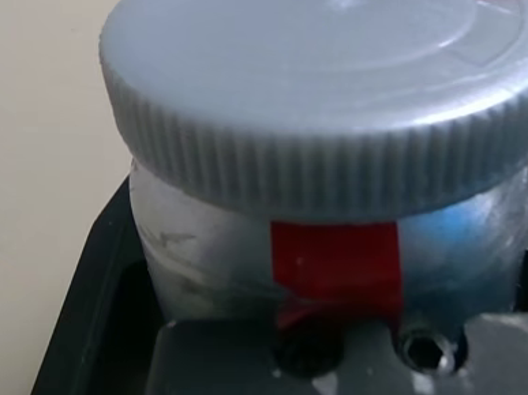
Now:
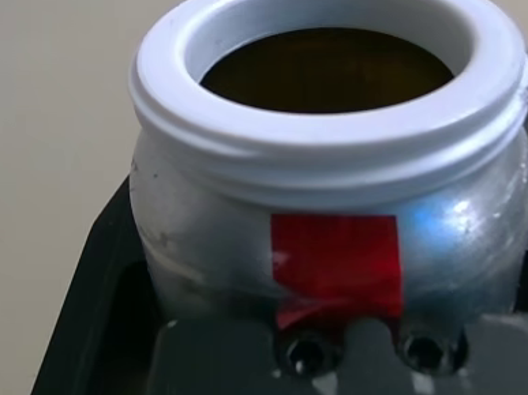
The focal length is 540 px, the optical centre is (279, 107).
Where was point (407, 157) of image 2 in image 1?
moved
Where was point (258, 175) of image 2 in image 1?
moved
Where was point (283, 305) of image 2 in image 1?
on the gripper
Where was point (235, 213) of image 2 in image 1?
on the gripper
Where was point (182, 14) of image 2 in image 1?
moved
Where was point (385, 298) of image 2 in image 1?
on the gripper
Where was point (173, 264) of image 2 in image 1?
on the gripper
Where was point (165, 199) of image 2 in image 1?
on the gripper
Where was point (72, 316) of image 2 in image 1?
on the gripper
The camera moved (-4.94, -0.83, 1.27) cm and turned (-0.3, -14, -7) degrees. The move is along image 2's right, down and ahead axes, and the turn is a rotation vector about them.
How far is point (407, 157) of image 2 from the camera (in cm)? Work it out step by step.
Same point in image 1: it moved, so can't triangulate
Depth ~ 6.2 cm
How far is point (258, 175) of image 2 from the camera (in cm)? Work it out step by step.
Same point in image 1: it moved, so can't triangulate
Depth ~ 6.3 cm
